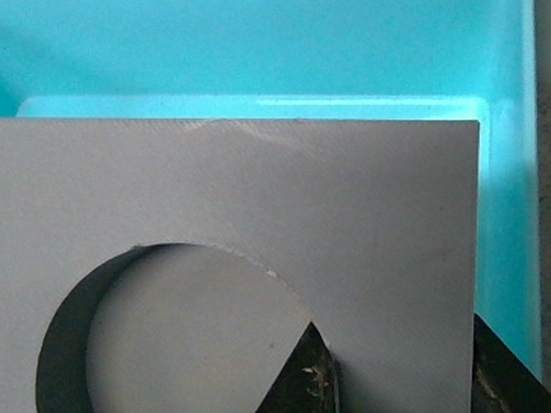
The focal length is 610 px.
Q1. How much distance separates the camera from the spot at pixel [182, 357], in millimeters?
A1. approximately 106 millimeters

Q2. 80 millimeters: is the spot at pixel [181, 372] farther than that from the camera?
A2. yes

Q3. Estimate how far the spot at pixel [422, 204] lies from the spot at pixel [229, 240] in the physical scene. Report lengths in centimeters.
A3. approximately 2.9 centimeters

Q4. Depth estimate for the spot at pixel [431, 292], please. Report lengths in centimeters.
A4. approximately 8.2 centimeters

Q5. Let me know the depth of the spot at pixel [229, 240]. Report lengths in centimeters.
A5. approximately 9.1 centimeters

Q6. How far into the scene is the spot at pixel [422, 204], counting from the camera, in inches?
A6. approximately 3.2 inches

